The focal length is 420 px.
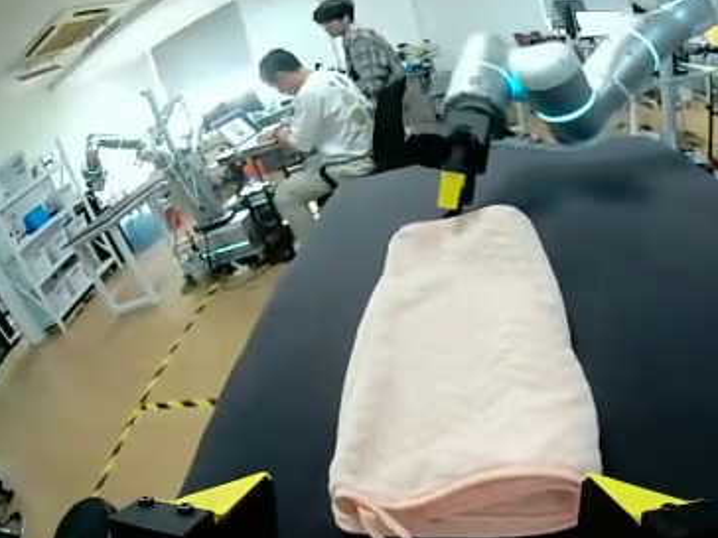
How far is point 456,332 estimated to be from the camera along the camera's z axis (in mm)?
332

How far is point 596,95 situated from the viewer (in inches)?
19.58

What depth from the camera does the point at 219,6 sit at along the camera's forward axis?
4112 millimetres

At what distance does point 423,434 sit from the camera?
0.817 ft

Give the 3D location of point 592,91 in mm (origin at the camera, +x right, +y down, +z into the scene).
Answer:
(323, -271, 499)

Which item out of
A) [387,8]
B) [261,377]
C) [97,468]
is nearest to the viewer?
[261,377]

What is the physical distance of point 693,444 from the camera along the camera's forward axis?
192mm

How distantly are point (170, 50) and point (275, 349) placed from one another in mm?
5437

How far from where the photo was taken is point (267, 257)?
8.556 feet

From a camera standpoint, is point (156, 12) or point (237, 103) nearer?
point (156, 12)

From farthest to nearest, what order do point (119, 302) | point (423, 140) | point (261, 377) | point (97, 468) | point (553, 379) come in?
point (119, 302)
point (97, 468)
point (423, 140)
point (261, 377)
point (553, 379)

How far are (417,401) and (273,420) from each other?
150 mm

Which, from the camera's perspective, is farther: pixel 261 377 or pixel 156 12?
pixel 156 12

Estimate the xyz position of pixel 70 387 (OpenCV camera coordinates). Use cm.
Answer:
(-199.3, 69.7, 225.4)

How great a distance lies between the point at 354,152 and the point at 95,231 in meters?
1.90

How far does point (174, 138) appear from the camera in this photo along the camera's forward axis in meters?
2.78

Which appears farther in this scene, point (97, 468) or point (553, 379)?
point (97, 468)

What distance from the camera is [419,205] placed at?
0.66 m

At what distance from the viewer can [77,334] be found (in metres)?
3.00

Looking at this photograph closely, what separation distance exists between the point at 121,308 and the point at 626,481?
3.36 m

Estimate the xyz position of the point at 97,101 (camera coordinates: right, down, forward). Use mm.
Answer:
(-3056, -2003, 3858)

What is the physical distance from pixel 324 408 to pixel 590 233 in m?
0.36

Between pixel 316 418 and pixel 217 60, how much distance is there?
17.167 feet
